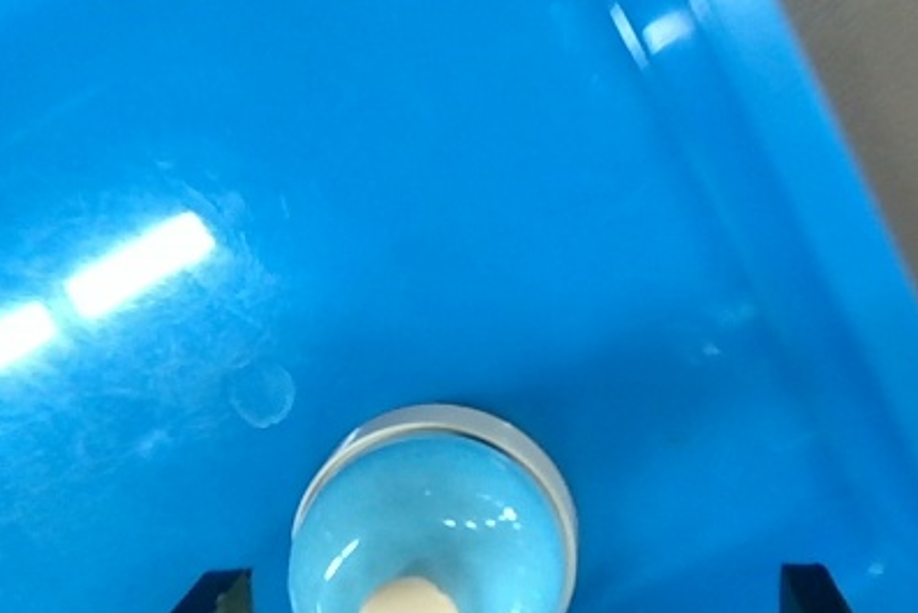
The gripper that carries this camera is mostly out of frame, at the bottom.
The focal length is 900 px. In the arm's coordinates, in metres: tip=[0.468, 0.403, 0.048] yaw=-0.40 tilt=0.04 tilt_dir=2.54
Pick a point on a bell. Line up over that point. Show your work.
Bell: at (433, 563)
Spot straight below the gripper: (526, 533)
Error right in the picture ≈ -0.017 m
Error up in the picture ≈ -0.003 m
Picture right, in the arm's axes = (cos(yaw), sin(yaw)) = (cos(-0.40), sin(-0.40)) = (0.921, -0.389)
Picture up, in the arm's axes = (-sin(yaw), cos(yaw)) = (0.389, 0.921)
Move = error right · picture right + error up · picture up = -0.017 · (0.921, -0.389) + (-0.003) · (0.389, 0.921) = (-0.017, 0.004) m
Goal = tip + move = (0.468, 0.403) + (-0.017, 0.004) = (0.451, 0.407) m
Distance to move = √((-0.017)² + 0.004²) = 0.017 m
Already lined up (within 0.02 m)? 0.017 < 0.02, so yes
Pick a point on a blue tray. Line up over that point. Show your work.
Blue tray: at (40, 47)
Spot straight below the gripper: (526, 533)
Error right in the picture ≈ -0.109 m
Error up in the picture ≈ 0.105 m
Picture right, in the arm's axes = (cos(yaw), sin(yaw)) = (cos(-0.40), sin(-0.40)) = (0.921, -0.389)
Picture up, in the arm's axes = (-sin(yaw), cos(yaw)) = (0.389, 0.921)
Move = error right · picture right + error up · picture up = -0.109 · (0.921, -0.389) + 0.105 · (0.389, 0.921) = (-0.060, 0.139) m
Goal = tip + move = (0.468, 0.403) + (-0.060, 0.139) = (0.408, 0.542) m
Distance to move = √((-0.060)² + 0.139²) = 0.151 m
Already lined up (within 0.02 m)? 0.151 ≥ 0.02, so no
